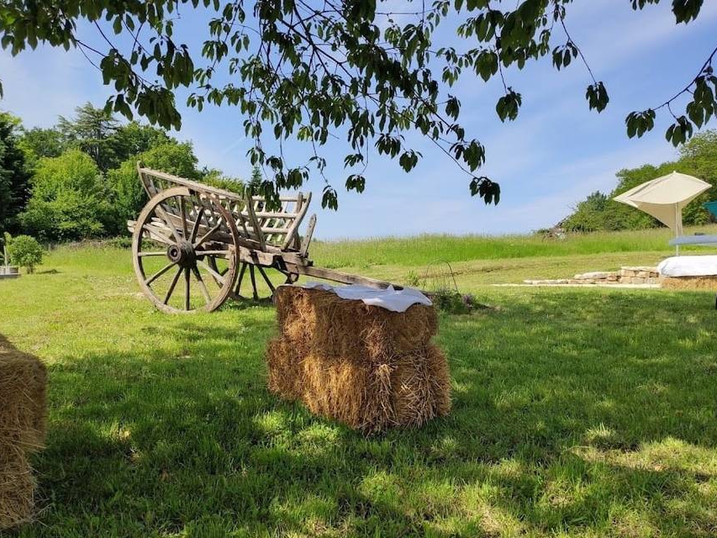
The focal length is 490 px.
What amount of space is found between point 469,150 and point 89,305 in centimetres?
735

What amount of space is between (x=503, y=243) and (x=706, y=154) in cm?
3353

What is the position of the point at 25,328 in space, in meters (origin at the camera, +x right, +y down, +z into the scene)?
(-4.20, 0.75, 6.04)

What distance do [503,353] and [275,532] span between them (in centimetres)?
322

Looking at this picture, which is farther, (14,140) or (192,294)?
(14,140)

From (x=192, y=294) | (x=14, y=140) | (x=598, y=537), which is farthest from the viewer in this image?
(x=14, y=140)

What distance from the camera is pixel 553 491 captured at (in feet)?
7.12

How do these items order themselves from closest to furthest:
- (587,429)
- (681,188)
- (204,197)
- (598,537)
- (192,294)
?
(598,537), (587,429), (204,197), (192,294), (681,188)

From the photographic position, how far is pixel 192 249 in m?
7.09

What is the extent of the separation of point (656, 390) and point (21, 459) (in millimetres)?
3787

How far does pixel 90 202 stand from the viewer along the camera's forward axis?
33874mm

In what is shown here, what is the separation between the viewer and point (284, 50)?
3484 mm

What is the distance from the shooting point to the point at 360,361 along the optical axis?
280 cm

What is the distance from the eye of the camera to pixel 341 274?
21.2 feet

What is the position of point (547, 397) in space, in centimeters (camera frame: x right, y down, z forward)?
(128, 87, 334)

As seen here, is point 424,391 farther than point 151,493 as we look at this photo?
Yes

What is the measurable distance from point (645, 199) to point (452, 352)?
35.3 feet

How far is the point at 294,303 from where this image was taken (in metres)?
3.31

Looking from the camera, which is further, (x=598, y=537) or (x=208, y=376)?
(x=208, y=376)

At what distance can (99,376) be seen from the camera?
12.7 ft

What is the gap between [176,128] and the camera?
2709 millimetres

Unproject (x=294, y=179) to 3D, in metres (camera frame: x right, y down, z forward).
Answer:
(-0.48, -0.67, 3.64)

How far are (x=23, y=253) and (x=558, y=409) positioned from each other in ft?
63.5
